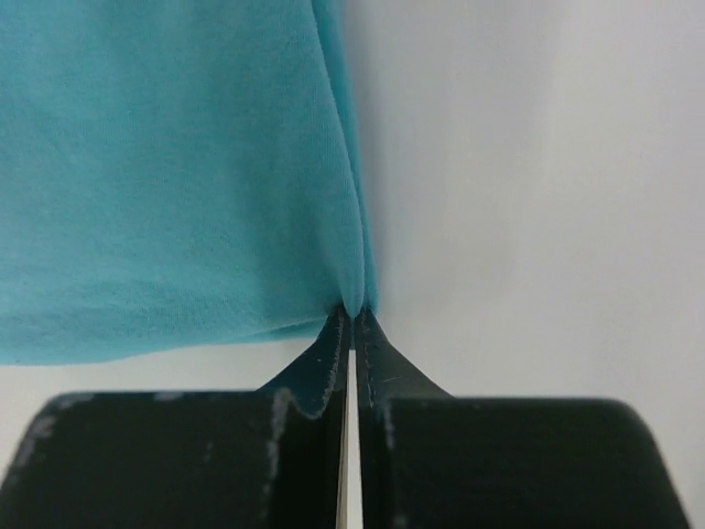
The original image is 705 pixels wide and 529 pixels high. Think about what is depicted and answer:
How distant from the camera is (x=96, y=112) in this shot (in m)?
0.129

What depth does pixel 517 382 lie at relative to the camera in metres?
0.175

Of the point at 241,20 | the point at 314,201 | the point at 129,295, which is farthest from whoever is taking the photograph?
the point at 129,295

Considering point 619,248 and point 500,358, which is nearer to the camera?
point 619,248

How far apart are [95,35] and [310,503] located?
0.425ft

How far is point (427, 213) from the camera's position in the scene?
0.469 ft

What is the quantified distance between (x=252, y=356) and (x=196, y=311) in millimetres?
30

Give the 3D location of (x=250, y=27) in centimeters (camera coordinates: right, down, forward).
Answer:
(-2.7, -6.4, 11.6)

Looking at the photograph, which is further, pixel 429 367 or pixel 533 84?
pixel 429 367

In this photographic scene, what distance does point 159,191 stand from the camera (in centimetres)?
14.0

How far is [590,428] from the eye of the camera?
0.033 m

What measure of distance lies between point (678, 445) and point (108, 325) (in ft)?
0.806

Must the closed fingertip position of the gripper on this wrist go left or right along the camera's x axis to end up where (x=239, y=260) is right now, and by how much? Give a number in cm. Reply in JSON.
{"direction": "left", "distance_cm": 3.8}

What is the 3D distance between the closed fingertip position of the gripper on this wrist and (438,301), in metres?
0.034

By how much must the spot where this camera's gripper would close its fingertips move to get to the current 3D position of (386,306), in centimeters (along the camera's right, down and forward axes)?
(1.4, -0.1, 1.1)

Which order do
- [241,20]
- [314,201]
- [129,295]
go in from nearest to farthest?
[241,20] < [314,201] < [129,295]

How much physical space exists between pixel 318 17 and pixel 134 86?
0.057 meters

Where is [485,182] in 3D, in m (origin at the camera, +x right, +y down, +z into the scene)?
(0.042, -0.026, 0.137)

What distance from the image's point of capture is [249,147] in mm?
134

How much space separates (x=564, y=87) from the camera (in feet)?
0.405

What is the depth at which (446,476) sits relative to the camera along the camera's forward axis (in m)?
0.031

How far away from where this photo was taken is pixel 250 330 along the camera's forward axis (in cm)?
16.1

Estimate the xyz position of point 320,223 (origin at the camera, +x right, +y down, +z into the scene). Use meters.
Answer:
(-0.011, -0.013, 0.142)

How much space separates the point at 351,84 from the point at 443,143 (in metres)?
0.033

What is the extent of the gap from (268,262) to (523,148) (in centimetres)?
9.1

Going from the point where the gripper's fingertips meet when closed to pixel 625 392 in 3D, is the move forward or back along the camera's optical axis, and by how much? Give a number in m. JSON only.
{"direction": "forward", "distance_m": 0.026}

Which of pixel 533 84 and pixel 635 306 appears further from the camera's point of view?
pixel 635 306
